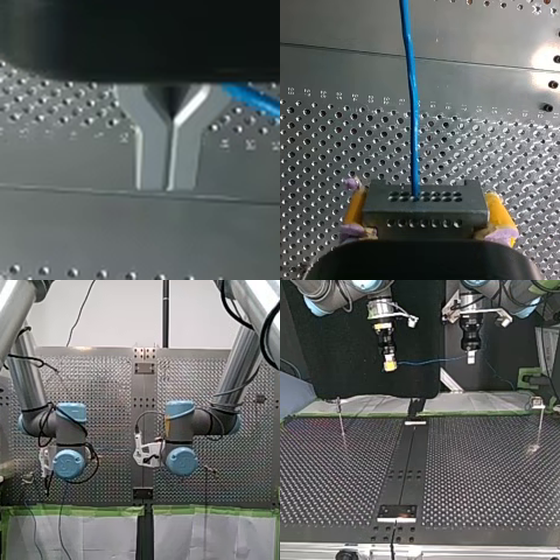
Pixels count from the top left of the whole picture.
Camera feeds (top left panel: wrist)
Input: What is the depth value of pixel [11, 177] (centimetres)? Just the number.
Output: 54.7
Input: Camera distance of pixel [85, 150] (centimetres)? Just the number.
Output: 56.7
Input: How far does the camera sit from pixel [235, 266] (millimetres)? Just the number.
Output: 506
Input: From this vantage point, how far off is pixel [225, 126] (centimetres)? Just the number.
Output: 59.1
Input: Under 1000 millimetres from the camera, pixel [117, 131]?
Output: yep
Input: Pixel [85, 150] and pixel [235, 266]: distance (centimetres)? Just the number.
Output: 14.6
